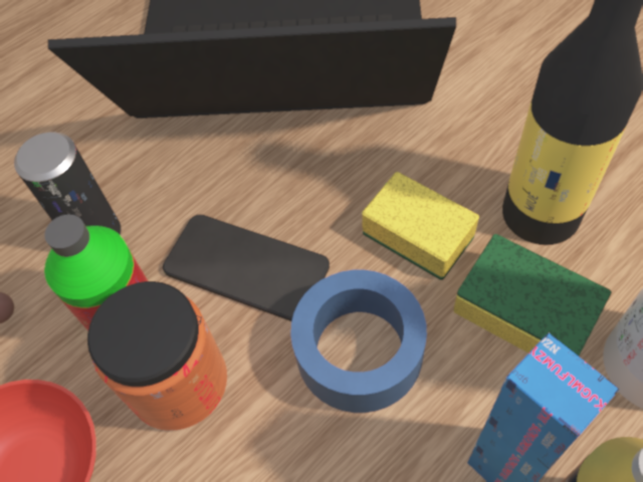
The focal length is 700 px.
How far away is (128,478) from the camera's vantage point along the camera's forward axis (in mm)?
580

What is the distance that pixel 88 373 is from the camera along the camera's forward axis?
631 mm

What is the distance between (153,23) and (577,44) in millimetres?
539

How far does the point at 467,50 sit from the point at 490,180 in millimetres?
185

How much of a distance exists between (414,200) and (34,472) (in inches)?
16.05

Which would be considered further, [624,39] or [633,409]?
[633,409]

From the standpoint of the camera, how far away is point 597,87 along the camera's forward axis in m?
0.497

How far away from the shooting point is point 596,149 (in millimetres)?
544

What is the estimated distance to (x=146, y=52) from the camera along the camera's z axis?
591 millimetres

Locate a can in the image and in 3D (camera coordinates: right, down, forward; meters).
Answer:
(63,181), at (-0.219, -0.051, 0.593)

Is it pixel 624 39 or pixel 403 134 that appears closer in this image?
pixel 624 39

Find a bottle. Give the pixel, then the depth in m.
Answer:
[86,265], 0.540 m

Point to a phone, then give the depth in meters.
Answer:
(244,265), 0.668 meters

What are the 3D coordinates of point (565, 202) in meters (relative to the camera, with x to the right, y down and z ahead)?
(0.211, -0.034, 0.605)

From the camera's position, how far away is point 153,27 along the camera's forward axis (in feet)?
2.772

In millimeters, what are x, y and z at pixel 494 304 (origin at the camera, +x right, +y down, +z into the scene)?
(148, 54, 595)

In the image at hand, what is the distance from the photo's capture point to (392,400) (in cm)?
58.6

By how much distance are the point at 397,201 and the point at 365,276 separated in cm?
9.1

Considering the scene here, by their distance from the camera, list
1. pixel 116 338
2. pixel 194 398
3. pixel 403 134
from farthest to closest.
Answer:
pixel 403 134, pixel 194 398, pixel 116 338

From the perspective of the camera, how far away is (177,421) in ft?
1.880
